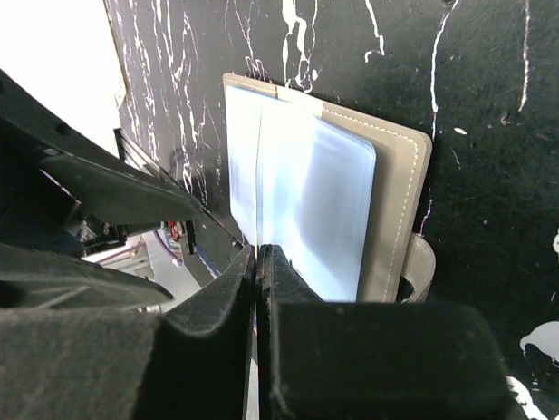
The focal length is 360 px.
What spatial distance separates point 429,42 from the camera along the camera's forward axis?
0.387 feet

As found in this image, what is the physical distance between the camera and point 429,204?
0.134 metres

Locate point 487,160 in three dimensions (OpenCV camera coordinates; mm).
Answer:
(66, -16, 112)

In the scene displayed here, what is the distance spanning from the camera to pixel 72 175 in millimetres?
185

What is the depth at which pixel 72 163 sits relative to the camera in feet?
0.586

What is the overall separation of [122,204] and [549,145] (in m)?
0.192

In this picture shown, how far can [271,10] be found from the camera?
0.188 m

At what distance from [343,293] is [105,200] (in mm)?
140

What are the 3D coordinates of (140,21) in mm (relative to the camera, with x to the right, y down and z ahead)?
(-155, -210, 394)

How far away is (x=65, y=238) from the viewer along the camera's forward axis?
8.00 inches

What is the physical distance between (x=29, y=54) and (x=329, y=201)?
2.150 ft

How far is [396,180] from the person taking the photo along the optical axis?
13.5cm

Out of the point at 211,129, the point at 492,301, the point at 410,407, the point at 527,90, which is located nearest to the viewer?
the point at 410,407

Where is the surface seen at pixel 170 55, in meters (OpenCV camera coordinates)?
(-0.104, -0.147, 0.339)

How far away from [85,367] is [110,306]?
0.158 metres

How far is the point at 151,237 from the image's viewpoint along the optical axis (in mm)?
712

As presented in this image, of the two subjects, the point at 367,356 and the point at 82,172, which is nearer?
the point at 367,356

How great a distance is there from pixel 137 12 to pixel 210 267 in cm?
29.9

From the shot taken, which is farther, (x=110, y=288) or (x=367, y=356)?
(x=110, y=288)

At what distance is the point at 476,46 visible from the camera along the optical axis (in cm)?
10.6

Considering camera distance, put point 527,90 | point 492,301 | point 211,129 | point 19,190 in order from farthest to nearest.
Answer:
1. point 211,129
2. point 19,190
3. point 492,301
4. point 527,90

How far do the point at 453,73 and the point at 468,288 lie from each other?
75 millimetres
